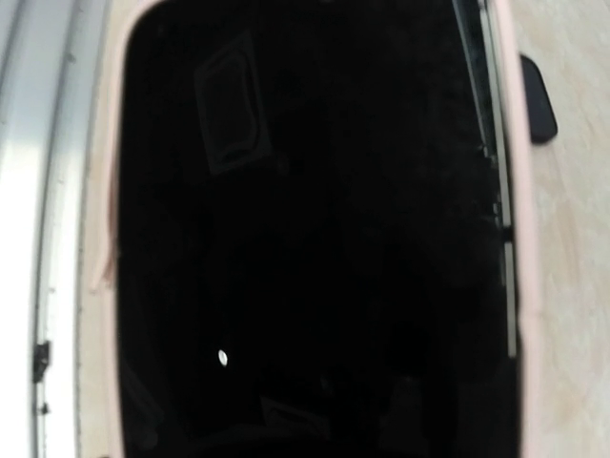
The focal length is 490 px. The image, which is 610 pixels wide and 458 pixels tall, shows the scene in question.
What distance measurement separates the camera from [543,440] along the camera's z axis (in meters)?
0.24

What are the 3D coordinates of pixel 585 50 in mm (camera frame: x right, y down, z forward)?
(264, -166, 396)

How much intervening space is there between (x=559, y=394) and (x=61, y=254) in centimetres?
27.4

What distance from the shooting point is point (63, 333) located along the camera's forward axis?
181mm

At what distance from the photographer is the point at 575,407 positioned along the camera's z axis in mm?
258

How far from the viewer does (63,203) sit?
19.8 centimetres

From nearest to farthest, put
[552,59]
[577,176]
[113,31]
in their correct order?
[113,31] < [577,176] < [552,59]

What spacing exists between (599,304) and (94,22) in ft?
1.15

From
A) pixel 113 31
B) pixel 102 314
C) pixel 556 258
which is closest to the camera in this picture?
pixel 102 314

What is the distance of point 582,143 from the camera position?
343 millimetres

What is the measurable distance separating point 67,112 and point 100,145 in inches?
0.94

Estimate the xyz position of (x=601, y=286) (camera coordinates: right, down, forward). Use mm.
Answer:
(206, 39, 299)

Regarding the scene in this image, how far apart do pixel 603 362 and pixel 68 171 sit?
1.075ft

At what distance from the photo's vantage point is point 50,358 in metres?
0.18

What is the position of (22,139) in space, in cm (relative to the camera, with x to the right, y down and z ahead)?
(-12.5, -4.0, 19.9)

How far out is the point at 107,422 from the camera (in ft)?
0.58

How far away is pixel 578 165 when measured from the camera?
1.085 ft

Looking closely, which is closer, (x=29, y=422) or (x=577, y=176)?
(x=29, y=422)

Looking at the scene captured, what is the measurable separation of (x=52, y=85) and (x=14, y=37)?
0.04 m

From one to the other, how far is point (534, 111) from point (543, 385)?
18.2cm

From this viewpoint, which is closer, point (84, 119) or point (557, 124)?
point (84, 119)

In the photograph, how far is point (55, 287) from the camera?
18.6 cm

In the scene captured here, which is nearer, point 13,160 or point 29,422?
point 29,422
